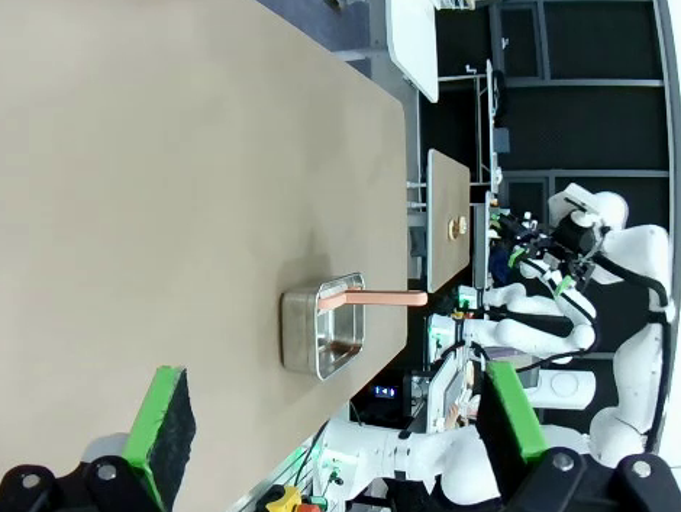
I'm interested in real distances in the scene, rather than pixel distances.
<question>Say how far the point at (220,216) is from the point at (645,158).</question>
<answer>4.52 m</answer>
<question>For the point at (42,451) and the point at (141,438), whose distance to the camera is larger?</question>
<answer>the point at (42,451)</answer>
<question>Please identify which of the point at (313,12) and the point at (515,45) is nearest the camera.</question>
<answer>the point at (313,12)</answer>
